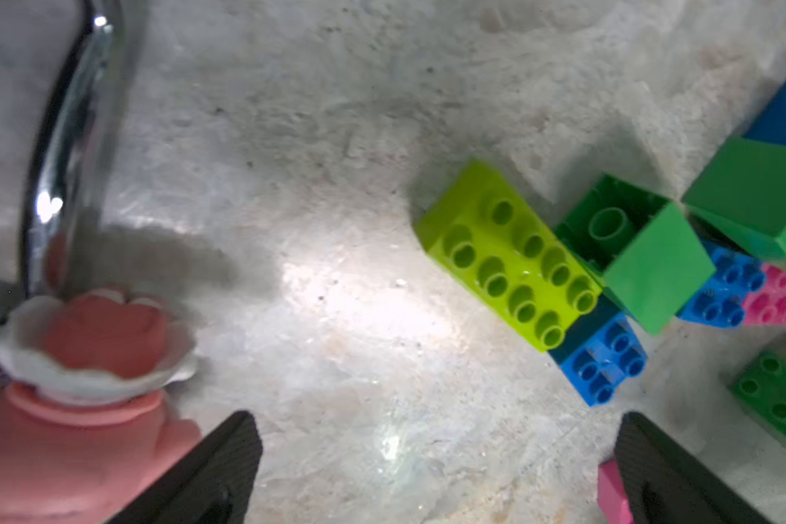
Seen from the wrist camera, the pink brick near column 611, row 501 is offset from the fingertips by 3.8 in to the right.
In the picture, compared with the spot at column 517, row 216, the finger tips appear lower.
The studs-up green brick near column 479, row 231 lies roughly 2.0 in from the fingertips.
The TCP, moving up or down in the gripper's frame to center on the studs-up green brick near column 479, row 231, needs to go 1.2 in up.
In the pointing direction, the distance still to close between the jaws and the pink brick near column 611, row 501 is 2.2 in.
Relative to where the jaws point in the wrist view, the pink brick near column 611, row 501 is 5.5 in down.
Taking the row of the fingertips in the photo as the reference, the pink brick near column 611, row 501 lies below it.
